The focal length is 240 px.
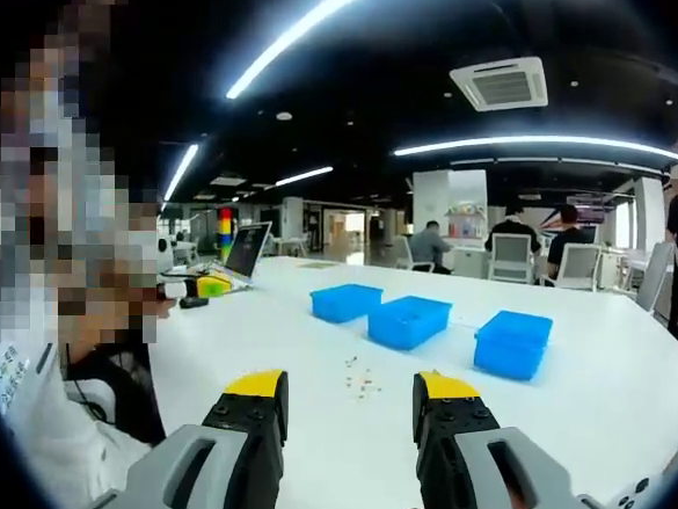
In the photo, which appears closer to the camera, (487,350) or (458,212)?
(487,350)

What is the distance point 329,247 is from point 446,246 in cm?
254.9

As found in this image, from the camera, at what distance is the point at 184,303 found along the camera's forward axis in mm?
618

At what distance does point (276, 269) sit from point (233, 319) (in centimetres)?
79.1

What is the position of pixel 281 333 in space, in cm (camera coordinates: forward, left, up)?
(50.9, 12.8, -17.2)

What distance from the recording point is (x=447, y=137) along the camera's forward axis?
10.613ft

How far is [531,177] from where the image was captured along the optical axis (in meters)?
3.91

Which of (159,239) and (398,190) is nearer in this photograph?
(159,239)

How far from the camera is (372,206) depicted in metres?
4.77

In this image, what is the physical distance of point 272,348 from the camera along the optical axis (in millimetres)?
434

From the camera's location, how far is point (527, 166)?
3.66m

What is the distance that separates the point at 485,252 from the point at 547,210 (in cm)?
282.4

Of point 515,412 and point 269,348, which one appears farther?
point 269,348

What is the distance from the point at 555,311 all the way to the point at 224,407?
83.1 centimetres

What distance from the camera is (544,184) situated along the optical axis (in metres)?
3.73

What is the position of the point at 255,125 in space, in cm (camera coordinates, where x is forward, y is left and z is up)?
(320.7, 127.6, 194.8)

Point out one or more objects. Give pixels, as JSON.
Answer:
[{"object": "large white table", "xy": [622, 409]}]

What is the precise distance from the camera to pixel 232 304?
0.70 metres
